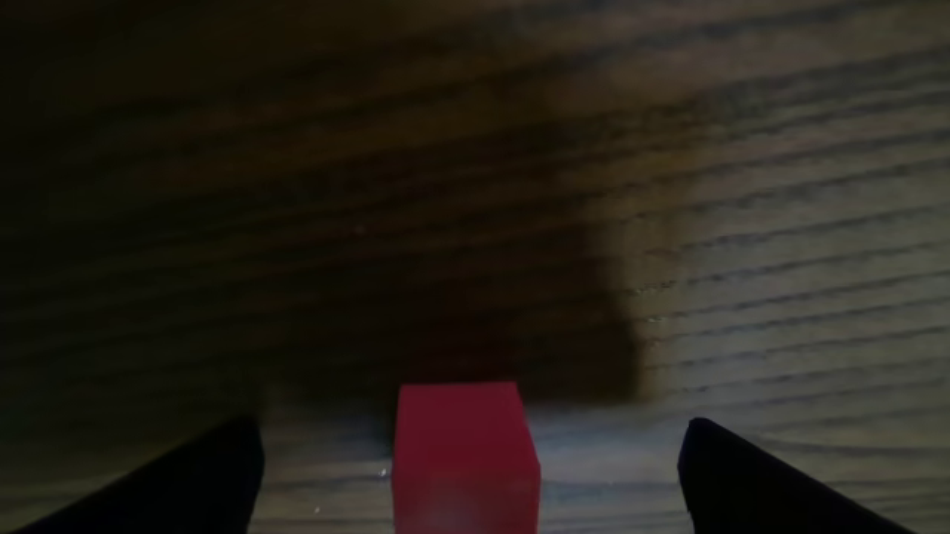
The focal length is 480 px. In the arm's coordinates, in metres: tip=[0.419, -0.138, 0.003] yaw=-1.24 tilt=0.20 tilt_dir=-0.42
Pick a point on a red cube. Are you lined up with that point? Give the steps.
Red cube: pixel (466, 469)
Spot straight below the gripper: (465, 446)
Error right in the picture ≈ -0.001 m
Error up in the picture ≈ 0.009 m (measured parallel to the ground, though from here the point appears below the landing spot)
Picture right, in the arm's axes = (cos(yaw), sin(yaw)) = (cos(-1.24), sin(-1.24)) = (0.325, -0.946)
Picture up, in the arm's axes = (-sin(yaw), cos(yaw)) = (0.946, 0.325)
Move = error right × picture right + error up × picture up = -0.001 × (0.325, -0.946) + 0.009 × (0.946, 0.325) = (0.008, 0.004) m
Target = tip + move = (0.419, -0.138) + (0.008, 0.004) = (0.427, -0.134) m
Distance to move = √(0.008² + 0.004²) = 0.009 m
Lined up (within 0.02 m)? 0.009 < 0.02, so yes
